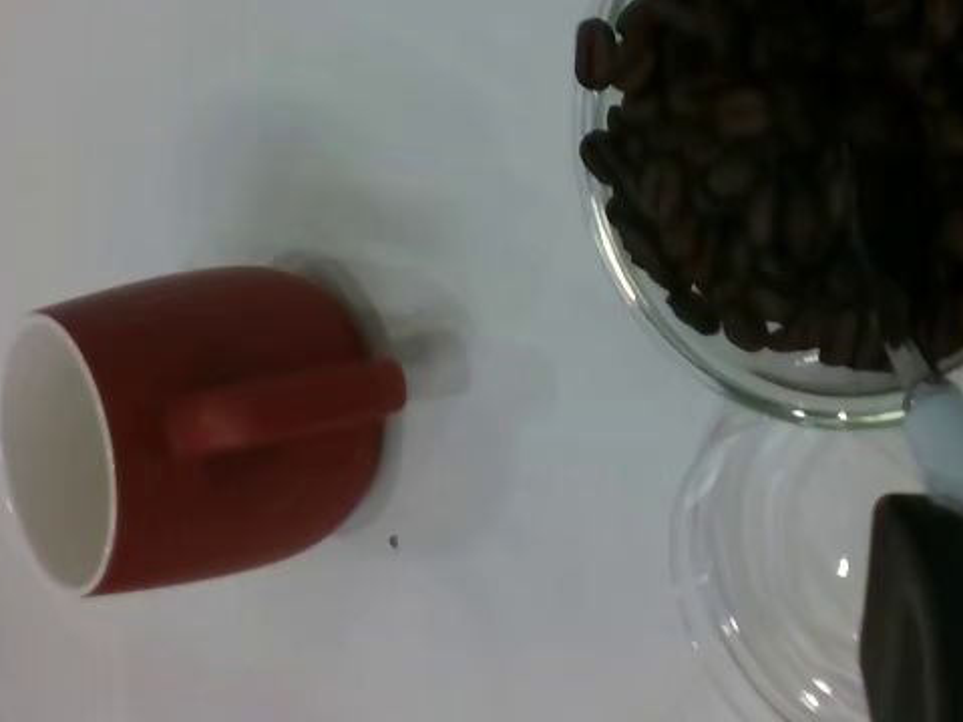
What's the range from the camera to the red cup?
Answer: Depth: 0.319 m.
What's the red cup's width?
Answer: Just about 0.088 m.
